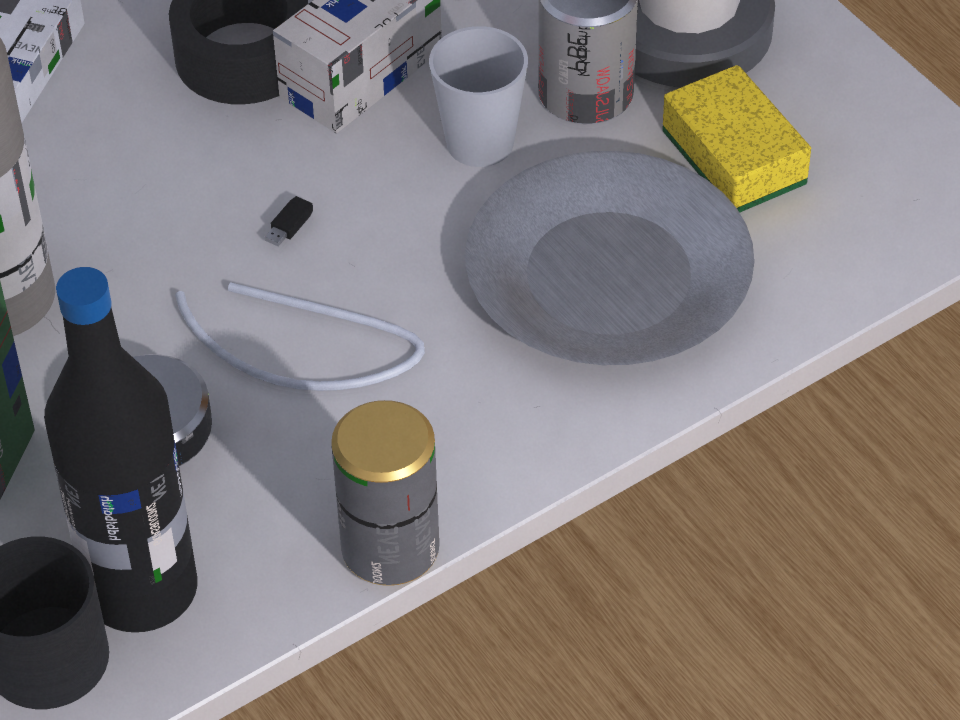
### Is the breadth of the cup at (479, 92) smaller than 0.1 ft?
no

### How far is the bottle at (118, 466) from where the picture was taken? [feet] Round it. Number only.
5

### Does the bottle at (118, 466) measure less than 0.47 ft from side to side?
yes

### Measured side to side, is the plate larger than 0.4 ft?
yes

